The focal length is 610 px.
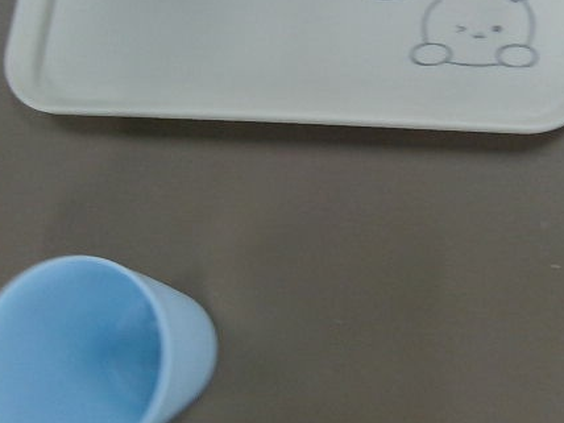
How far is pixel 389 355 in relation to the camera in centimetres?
27.9

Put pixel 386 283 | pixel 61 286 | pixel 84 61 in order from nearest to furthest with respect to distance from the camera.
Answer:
1. pixel 61 286
2. pixel 386 283
3. pixel 84 61

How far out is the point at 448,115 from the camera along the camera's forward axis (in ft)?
0.946

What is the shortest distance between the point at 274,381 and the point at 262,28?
0.177m

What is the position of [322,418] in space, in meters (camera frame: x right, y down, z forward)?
(0.018, 0.094, 0.281)

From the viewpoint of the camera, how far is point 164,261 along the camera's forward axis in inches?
12.09

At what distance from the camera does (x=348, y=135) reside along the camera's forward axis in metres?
0.299

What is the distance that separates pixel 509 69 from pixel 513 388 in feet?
0.488

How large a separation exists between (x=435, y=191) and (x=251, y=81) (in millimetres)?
109

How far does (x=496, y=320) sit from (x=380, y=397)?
6.3 centimetres

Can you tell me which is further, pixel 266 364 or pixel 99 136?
pixel 99 136

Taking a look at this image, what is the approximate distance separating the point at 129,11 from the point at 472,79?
0.611 feet

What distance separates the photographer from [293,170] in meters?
0.302

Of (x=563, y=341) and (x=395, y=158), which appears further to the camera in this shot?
(x=395, y=158)

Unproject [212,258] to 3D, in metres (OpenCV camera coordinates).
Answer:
(-0.034, 0.023, 0.302)

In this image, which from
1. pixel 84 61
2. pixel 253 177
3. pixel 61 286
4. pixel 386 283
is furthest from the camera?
pixel 84 61

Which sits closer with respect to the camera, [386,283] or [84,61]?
[386,283]

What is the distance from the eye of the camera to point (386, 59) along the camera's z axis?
0.300m

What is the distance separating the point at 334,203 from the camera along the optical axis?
29.5 centimetres

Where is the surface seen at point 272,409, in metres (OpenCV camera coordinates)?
(-0.004, 0.091, 0.286)

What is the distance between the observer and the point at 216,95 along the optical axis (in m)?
0.312

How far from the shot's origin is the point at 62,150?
1.075ft

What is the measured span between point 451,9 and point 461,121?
60mm
